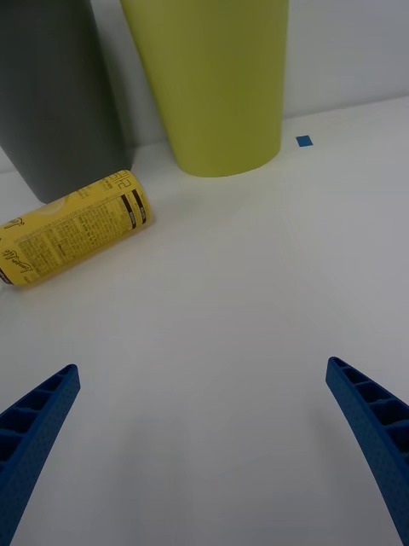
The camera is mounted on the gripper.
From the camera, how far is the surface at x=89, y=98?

Its depth is about 16.3 in.

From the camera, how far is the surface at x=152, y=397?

Its depth is about 9.2 in.

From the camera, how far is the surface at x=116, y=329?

Its depth is about 11.2 in.

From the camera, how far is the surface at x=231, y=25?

Its depth is about 12.6 in.

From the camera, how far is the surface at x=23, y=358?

Its depth is about 11.0 in.

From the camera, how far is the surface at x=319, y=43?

Its depth is about 19.4 in.

